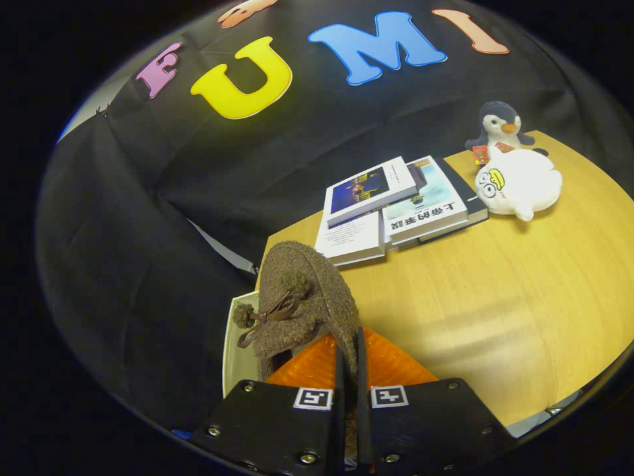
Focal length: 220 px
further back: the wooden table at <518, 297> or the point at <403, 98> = The point at <403, 98>
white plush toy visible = Yes
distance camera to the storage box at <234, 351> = 32.8 centimeters
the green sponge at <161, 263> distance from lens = Not in the image
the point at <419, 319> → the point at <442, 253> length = 15.6 centimeters
